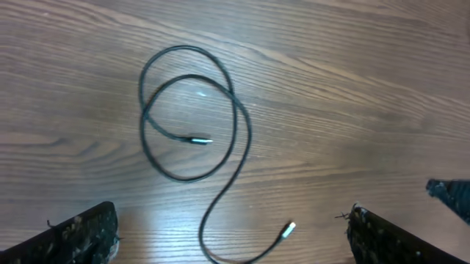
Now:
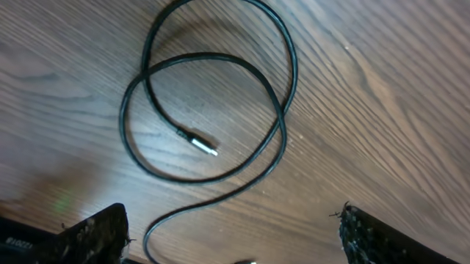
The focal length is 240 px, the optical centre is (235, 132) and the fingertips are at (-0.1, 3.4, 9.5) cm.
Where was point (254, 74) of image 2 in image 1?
[204, 82]
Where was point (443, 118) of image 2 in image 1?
[320, 52]
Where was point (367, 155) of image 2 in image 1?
[299, 95]
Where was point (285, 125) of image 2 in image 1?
[239, 102]
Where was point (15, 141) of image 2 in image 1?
[84, 205]
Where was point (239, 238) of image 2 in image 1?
[267, 206]
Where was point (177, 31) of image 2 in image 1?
[153, 81]
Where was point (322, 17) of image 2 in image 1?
[218, 37]
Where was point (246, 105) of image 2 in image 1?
[211, 102]
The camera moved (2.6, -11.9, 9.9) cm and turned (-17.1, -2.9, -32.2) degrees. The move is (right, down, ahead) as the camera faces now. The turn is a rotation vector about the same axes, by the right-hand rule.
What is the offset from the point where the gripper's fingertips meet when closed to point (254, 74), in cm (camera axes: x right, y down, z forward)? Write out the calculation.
Match in image 1: (204, 82)
Lens distortion: small
Corrected for the turn = (204, 82) rotated by (17.1, 2.9, 32.2) degrees = (269, -3)
Parallax in y = -3 − 74 = -77 px
Pixels from centre = -3 − 132 = -135 px
Depth = (focal length × move down − pixels from centre × move ahead) ÷ parallax = (240 × (-11.9) − (-135) × 9.9) ÷ (-77) = (-2856 − (-1336.5)) ÷ (-77) = -1519.5 ÷ (-77) = 19.7 cm
Right of the camera = (x − centre x) × depth ÷ focal length = (254 − 235) × 19.7 ÷ 240 = 1.6 cm
Down from the camera = (y − centre y) × depth ÷ focal length = (74 − 132) × 19.7 ÷ 240 = -4.8 cm
From the fingertips = (right, down, depth) − fingertips = (1.6, -4.8, 19.7) − (-0.1, 3.4, 9.5) = (1.7, -8.2, 10.2) cm
Between the fingers? no
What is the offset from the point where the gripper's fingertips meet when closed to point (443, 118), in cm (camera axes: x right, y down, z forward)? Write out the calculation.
Match in image 1: (320, 52)
Lens distortion: small
Corrected for the turn = (320, 52) rotated by (17.1, 2.9, 32.2) degrees = (401, 37)
Parallax in y = 37 − 118 = -81 px
Pixels from centre = 37 − 132 = -95 px
Depth = (focal length × move down − pixels from centre × move ahead) ÷ parallax = (240 × (-11.9) − (-95) × 9.9) ÷ (-81) = (-2856 − (-940.5)) ÷ (-81) = -1915.5 ÷ (-81) = 23.6 cm
Right of the camera ≈ 20.7 cm
Down from the camera ≈ -1.4 cm
From the fingertips = (right, down, depth) − fingertips = (20.7, -1.4, 23.6) − (-0.1, 3.4, 9.5) = (20.8, -4.8, 14.1) cm
Between the fingers? no
